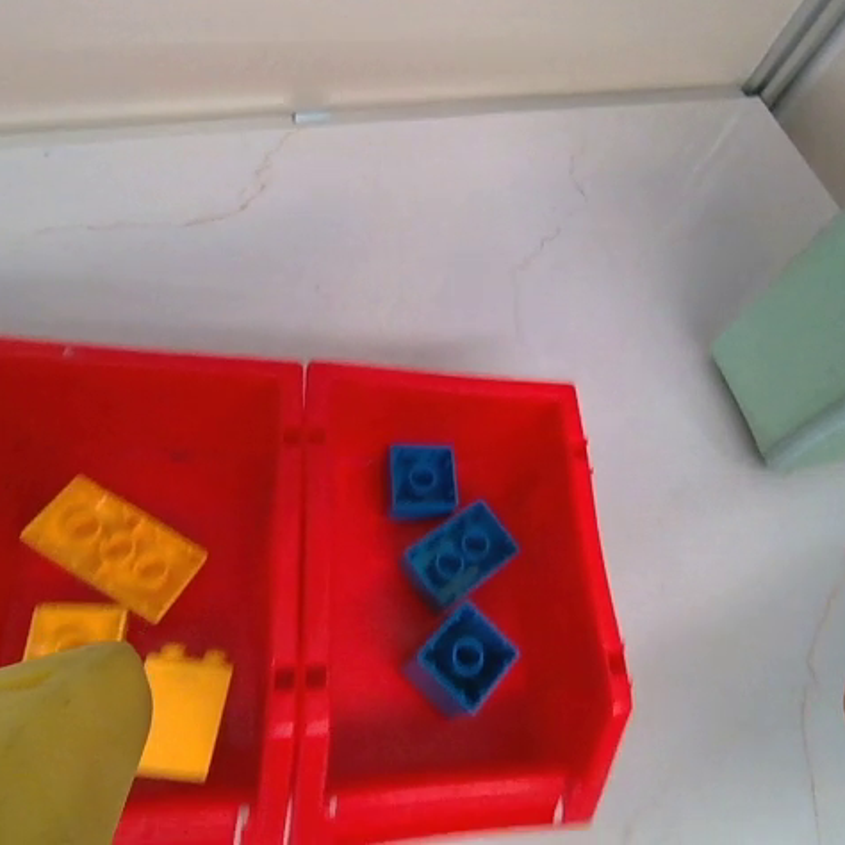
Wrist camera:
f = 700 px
Input: Does the orange-yellow legos lie within pixel columns 0 to width / 2?
Output: yes
Input: If this photo were printed on thin paper, held up to a light and viewed from the back, on which side would the orange-yellow legos be: left or right?
Output: right
